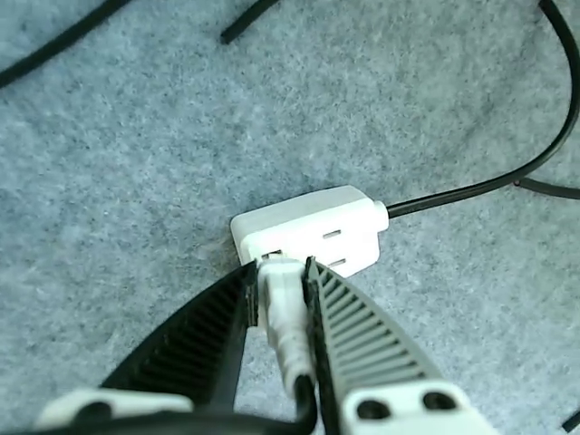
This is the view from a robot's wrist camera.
* **estimated depth of point [430, 73] (cm):** 15
* **viewer distance to point [481, 131] (cm):** 17
* **camera depth of the grey desk at [137, 136] (cm):** 13
* **depth reading for point [386, 373] (cm):** 8
